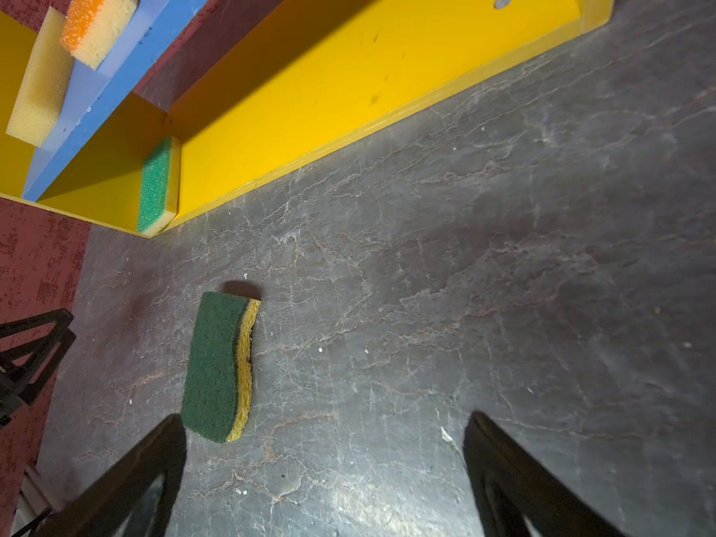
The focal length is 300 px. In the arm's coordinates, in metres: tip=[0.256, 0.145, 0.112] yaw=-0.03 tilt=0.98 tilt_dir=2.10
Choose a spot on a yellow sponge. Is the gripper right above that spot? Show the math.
Yellow sponge: at (97, 19)
Going straight down, the gripper lands at: (433, 407)
Offset right in the image ≈ -0.128 m
Offset up in the image ≈ 0.211 m
Image right, in the arm's axes = (cos(yaw), sin(yaw)) = (cos(-0.03), sin(-0.03)) = (1.000, -0.030)
Image up, in the arm's axes = (-sin(yaw), cos(yaw)) = (0.030, 1.000)
Move = offset right × image right + offset up × image up = -0.128 × (1.000, -0.030) + 0.211 × (0.030, 1.000) = (-0.122, 0.215) m
Target = tip + move = (0.256, 0.145) + (-0.122, 0.215) = (0.134, 0.360) m
Distance to move = √((-0.122)² + 0.215²) = 0.247 m
Lined up (within 0.02 m)? 0.247 ≥ 0.02, so no
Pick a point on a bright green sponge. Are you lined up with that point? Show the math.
Bright green sponge: at (160, 172)
Going straight down, the gripper lands at: (433, 407)
Offset right in the image ≈ -0.316 m
Offset up in the image ≈ 0.249 m
Image right, in the arm's axes = (cos(yaw), sin(yaw)) = (cos(-0.03), sin(-0.03)) = (1.000, -0.030)
Image up, in the arm's axes = (-sin(yaw), cos(yaw)) = (0.030, 1.000)
Move = offset right × image right + offset up × image up = -0.316 × (1.000, -0.030) + 0.249 × (0.030, 1.000) = (-0.309, 0.258) m
Target = tip + move = (0.256, 0.145) + (-0.309, 0.258) = (-0.053, 0.403) m
Distance to move = √((-0.309)² + 0.258²) = 0.403 m
Lined up (within 0.02 m)? 0.403 ≥ 0.02, so no
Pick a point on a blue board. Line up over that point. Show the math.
Blue board: at (100, 88)
Going straight down, the gripper lands at: (433, 407)
Offset right in the image ≈ -0.151 m
Offset up in the image ≈ 0.187 m
Image right, in the arm's axes = (cos(yaw), sin(yaw)) = (cos(-0.03), sin(-0.03)) = (1.000, -0.030)
Image up, in the arm's axes = (-sin(yaw), cos(yaw)) = (0.030, 1.000)
Move = offset right × image right + offset up × image up = -0.151 × (1.000, -0.030) + 0.187 × (0.030, 1.000) = (-0.145, 0.192) m
Target = tip + move = (0.256, 0.145) + (-0.145, 0.192) = (0.111, 0.337) m
Distance to move = √((-0.145)² + 0.192²) = 0.241 m
Lined up before the move (within 0.02 m)? 0.241 ≥ 0.02, so no
